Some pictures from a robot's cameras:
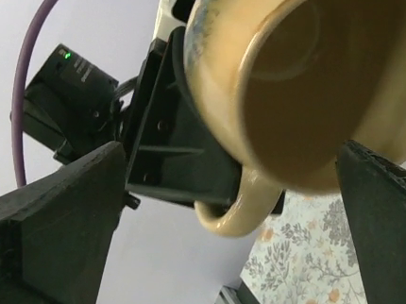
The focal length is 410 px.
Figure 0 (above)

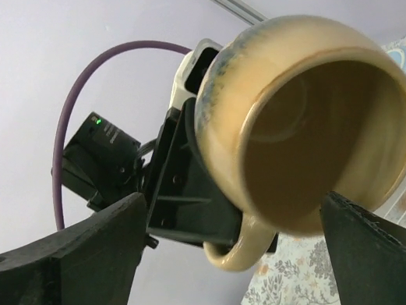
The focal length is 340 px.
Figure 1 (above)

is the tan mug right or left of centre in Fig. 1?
right
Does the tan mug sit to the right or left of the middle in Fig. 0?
right
